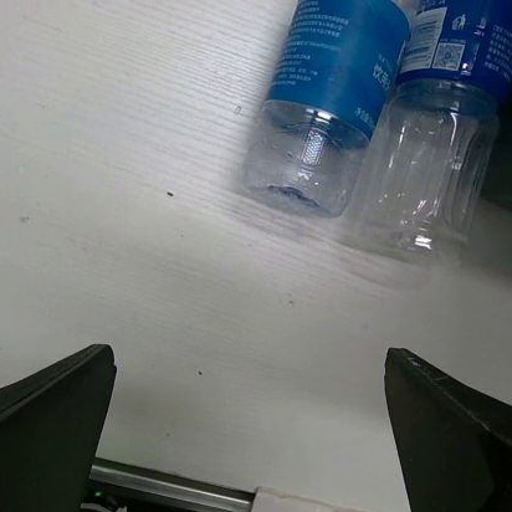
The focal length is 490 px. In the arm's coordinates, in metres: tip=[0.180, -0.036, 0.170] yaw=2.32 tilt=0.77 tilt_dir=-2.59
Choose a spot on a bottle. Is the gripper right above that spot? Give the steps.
Bottle: at (336, 73)
Going straight down, the gripper lands at: (210, 296)
Error right in the picture ≈ 0.059 m
Error up in the picture ≈ 0.117 m
Picture right, in the arm's axes = (cos(yaw), sin(yaw)) = (cos(2.32), sin(2.32)) = (-0.681, 0.732)
Picture up, in the arm's axes = (-sin(yaw), cos(yaw)) = (-0.732, -0.681)
Move = error right × picture right + error up × picture up = 0.059 × (-0.681, 0.732) + 0.117 × (-0.732, -0.681) = (-0.126, -0.036) m
Goal = tip + move = (0.180, -0.036) + (-0.126, -0.036) = (0.054, -0.072) m
Length of the move = √((-0.126)² + (-0.036)²) = 0.131 m
Lined up (within 0.02 m)? 0.131 ≥ 0.02, so no
